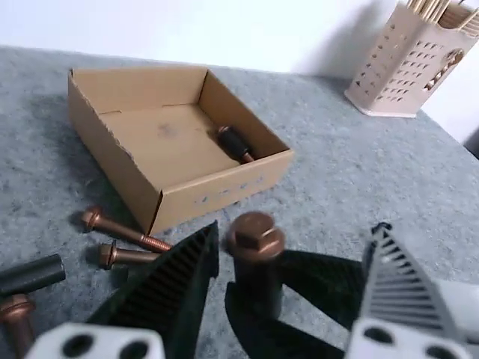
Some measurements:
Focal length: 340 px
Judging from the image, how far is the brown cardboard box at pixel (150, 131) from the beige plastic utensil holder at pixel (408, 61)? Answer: 389 millimetres
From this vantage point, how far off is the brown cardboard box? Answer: 347 millimetres
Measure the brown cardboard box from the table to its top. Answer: 54 millimetres
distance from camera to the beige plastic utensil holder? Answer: 495 millimetres
